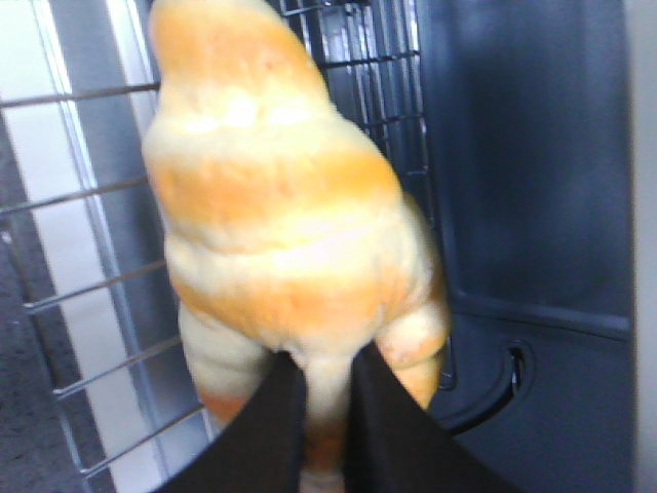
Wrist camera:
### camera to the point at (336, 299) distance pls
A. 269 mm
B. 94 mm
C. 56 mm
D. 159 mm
B

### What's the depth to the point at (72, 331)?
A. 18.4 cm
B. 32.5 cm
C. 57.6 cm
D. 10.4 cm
A

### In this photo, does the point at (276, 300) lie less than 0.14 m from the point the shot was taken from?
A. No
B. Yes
B

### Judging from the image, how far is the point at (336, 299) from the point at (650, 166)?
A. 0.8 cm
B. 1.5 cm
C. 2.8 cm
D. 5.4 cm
D

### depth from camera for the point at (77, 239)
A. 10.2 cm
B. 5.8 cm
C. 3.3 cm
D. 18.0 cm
D

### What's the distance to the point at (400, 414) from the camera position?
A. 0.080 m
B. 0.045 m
A

